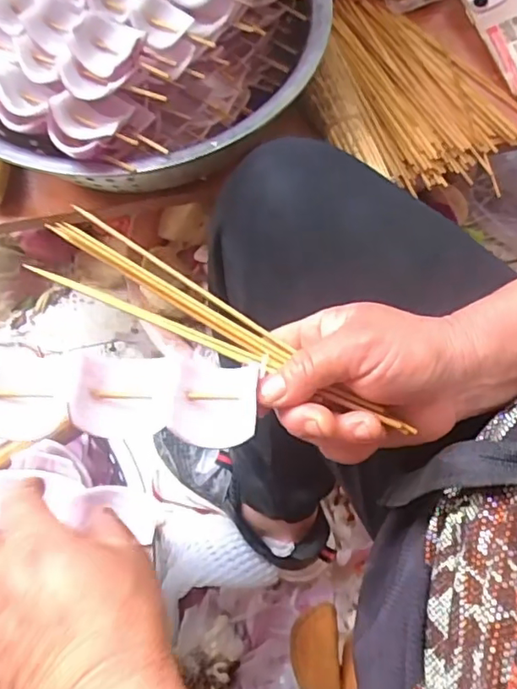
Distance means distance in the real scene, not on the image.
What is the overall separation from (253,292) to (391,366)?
0.378 feet

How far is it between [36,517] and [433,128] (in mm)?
528

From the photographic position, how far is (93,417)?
28.5 cm

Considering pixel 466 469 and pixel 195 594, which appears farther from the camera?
pixel 195 594

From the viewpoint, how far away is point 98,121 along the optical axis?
0.439m

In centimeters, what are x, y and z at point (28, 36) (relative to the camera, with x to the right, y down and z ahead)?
(-17.6, -23.7, 44.4)

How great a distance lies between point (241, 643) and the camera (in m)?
0.626

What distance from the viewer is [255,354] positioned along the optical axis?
31.4cm

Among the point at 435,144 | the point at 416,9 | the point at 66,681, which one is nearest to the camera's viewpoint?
the point at 66,681

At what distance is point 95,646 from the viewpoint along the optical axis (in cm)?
24.2

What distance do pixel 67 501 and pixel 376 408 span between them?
0.212m

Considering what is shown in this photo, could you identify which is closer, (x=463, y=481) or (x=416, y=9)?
(x=463, y=481)

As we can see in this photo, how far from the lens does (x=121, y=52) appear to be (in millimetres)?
434

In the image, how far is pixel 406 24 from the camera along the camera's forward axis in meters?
0.663

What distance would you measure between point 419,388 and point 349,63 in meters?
0.473

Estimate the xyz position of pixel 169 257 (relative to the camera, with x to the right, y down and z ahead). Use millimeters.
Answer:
(-103, -104, 678)

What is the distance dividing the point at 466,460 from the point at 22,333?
0.715 m

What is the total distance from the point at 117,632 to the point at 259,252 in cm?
21.3

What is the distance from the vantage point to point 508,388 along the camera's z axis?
11.80 inches

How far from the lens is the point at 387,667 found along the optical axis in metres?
0.276

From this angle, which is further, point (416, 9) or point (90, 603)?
point (416, 9)

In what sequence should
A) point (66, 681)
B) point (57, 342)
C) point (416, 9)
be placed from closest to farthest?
point (66, 681)
point (416, 9)
point (57, 342)

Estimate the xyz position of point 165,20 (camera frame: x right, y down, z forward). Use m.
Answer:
(-0.077, -0.273, 0.478)
